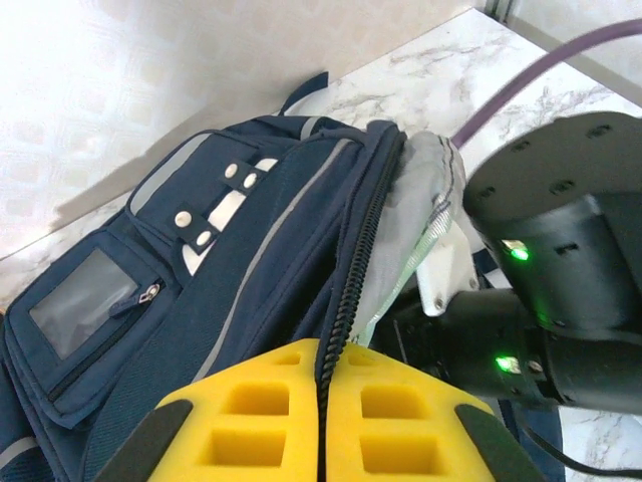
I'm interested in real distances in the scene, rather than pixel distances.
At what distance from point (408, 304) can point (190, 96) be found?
348 mm

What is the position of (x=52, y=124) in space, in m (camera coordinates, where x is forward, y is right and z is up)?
(0.366, -0.252, 0.109)

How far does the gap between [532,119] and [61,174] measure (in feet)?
1.768

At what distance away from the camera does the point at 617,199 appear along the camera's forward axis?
0.341 feet

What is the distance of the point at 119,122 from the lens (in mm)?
404

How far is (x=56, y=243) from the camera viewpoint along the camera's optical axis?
1.481ft

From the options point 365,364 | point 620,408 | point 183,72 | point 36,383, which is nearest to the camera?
point 365,364

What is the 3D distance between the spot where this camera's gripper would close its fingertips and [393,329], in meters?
0.116

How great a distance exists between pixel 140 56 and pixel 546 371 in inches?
15.80

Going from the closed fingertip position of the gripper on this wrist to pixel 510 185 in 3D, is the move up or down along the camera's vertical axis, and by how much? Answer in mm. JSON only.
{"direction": "up", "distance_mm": 48}

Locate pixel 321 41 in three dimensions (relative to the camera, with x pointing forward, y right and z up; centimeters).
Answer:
(47.4, 0.2, 24.0)

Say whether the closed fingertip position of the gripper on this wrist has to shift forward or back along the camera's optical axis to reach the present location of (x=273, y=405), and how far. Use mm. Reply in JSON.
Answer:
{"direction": "back", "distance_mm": 23}

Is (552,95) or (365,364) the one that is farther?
(552,95)

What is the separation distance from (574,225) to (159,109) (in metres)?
0.416

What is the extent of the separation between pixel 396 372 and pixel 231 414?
3.1cm

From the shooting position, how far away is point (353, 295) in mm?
84

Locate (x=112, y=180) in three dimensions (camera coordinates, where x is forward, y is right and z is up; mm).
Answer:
(454, -241, 69)

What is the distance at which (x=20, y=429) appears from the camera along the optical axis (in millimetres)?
293

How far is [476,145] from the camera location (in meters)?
0.461

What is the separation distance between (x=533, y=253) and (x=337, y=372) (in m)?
0.085

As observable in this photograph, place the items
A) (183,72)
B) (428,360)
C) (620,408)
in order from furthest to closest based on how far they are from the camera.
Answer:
(183,72) → (428,360) → (620,408)

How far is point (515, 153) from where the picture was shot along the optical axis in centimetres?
14.8

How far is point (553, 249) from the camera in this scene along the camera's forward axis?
120 millimetres

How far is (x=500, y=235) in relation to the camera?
127 millimetres

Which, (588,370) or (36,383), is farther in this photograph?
(36,383)

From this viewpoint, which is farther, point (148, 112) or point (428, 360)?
point (148, 112)

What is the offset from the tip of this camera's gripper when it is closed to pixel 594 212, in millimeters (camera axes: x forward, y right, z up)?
(14, 76, 37)
